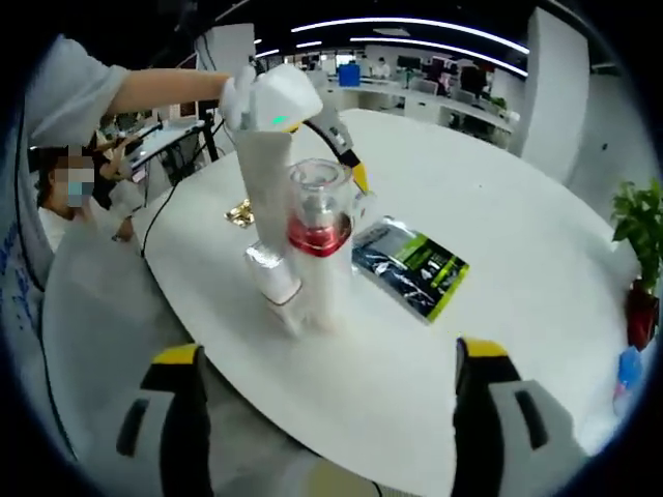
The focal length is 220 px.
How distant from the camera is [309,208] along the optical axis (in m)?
0.127

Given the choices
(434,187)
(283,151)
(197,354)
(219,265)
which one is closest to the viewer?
(197,354)

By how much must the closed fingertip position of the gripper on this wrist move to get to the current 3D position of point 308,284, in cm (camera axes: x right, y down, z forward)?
(-2.8, -2.6, 3.7)

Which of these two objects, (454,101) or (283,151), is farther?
(454,101)

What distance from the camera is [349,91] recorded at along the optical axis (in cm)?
222.6

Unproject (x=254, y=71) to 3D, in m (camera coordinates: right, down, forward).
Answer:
(-0.063, -0.146, 0.130)

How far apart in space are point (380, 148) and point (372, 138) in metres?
0.100

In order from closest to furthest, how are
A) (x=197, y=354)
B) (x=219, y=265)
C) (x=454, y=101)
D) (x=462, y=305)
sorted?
(x=197, y=354) → (x=462, y=305) → (x=219, y=265) → (x=454, y=101)

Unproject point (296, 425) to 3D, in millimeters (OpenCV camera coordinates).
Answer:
(-31, 165, 149)

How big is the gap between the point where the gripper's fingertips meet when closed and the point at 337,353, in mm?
91

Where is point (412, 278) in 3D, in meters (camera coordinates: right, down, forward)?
(0.104, 0.040, 0.259)

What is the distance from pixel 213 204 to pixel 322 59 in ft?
16.634

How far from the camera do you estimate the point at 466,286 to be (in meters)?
0.246

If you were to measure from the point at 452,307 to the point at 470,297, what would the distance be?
3.5 centimetres

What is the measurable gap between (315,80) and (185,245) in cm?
302.7

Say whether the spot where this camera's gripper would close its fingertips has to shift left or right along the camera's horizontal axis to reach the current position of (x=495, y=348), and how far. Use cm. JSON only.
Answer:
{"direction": "right", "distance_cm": 6.4}

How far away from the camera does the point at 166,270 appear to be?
0.282 metres

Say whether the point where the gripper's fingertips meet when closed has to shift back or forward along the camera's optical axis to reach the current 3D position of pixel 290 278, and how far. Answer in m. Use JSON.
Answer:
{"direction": "forward", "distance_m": 0.025}

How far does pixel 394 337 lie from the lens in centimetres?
21.0

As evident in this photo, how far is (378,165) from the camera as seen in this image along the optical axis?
0.488 metres

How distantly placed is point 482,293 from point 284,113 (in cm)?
30.8

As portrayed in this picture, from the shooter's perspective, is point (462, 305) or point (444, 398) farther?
point (462, 305)

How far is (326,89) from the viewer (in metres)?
2.209

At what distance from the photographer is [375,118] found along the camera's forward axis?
0.851 meters

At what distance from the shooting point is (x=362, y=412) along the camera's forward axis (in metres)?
0.157

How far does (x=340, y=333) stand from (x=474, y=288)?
190 millimetres

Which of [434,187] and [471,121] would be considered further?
[471,121]
